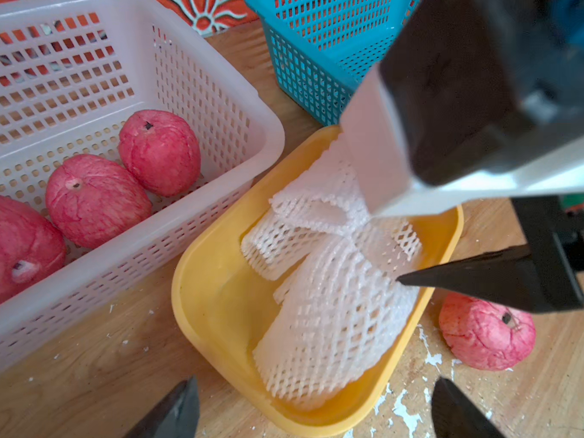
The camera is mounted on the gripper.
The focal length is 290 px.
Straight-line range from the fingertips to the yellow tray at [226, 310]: 176 millimetres.
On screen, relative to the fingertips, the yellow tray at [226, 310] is higher.
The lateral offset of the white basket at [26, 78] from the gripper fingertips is 274 millimetres left.
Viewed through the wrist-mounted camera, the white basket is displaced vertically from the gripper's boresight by 84 millimetres up.
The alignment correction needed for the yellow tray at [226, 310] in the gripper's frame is 78 millimetres left and 85 millimetres down.
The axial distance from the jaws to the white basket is 242 millimetres.
